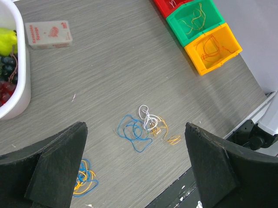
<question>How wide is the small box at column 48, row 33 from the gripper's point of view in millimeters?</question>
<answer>Approx. 74 millimeters.</answer>
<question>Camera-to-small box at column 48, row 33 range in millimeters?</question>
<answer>Approx. 469 millimeters.</answer>
